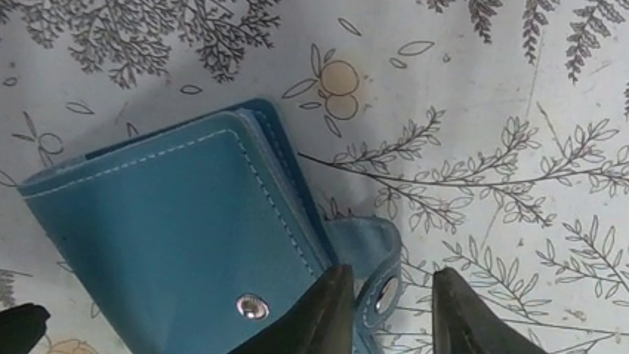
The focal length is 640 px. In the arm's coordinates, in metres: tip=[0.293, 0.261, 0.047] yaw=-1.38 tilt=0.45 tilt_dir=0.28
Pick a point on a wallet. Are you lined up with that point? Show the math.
Wallet: at (194, 239)
Going straight down, the gripper lands at: (399, 204)
Error right in the image ≈ -0.050 m
Error up in the image ≈ 0.005 m (measured in the arm's xy plane; from this camera angle, the point appears below the landing spot)
Image right, in the arm's axes = (cos(yaw), sin(yaw)) = (cos(-1.38), sin(-1.38)) = (0.190, -0.982)
Image up, in the arm's axes = (-sin(yaw), cos(yaw)) = (0.982, 0.190)
Move = error right × image right + error up × image up = -0.050 × (0.190, -0.982) + 0.005 × (0.982, 0.190) = (-0.005, 0.050) m
Goal = tip + move = (0.293, 0.261) + (-0.005, 0.050) = (0.288, 0.311) m
Distance to move = √((-0.005)² + 0.050²) = 0.050 m
Lined up (within 0.02 m)? 0.050 ≥ 0.02, so no
